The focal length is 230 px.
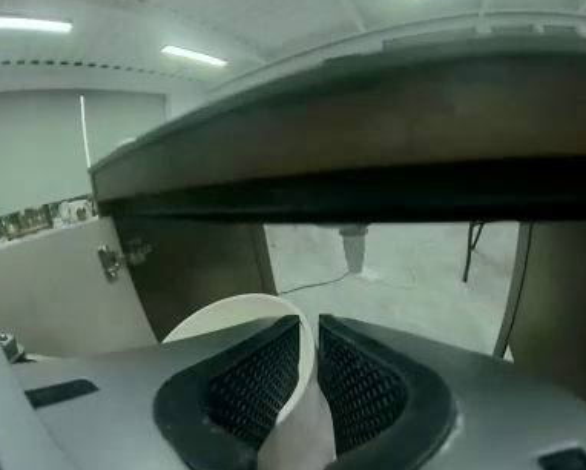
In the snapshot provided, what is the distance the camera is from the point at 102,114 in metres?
3.132

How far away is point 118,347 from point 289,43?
4738mm

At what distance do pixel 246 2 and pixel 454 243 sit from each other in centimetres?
356.1

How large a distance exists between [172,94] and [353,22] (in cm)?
382.2

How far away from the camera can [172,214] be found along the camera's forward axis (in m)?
0.252

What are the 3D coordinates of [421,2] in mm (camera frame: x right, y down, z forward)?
(1819, -3293, 2054)

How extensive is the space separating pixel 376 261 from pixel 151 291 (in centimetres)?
131.2

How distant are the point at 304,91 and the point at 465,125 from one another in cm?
9.2

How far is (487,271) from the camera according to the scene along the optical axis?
1.055m

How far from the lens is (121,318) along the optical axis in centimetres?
38.1

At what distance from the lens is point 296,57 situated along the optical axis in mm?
3550

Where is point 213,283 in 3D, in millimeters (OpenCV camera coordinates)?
(-212, 132, 611)

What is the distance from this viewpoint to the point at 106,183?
12.05 inches

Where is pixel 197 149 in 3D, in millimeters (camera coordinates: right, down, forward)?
(-82, -70, 180)

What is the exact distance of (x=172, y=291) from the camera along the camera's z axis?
50.3 centimetres

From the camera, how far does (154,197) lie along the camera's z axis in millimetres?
242

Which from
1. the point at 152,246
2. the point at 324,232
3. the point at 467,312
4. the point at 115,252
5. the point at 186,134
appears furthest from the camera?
the point at 324,232

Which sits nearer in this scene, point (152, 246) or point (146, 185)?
point (146, 185)

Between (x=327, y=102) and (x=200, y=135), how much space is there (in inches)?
4.38

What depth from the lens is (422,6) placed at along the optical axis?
215.8cm

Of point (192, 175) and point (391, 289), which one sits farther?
point (391, 289)

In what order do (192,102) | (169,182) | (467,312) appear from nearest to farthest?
(169,182) < (467,312) < (192,102)

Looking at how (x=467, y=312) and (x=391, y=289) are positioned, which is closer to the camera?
(x=467, y=312)
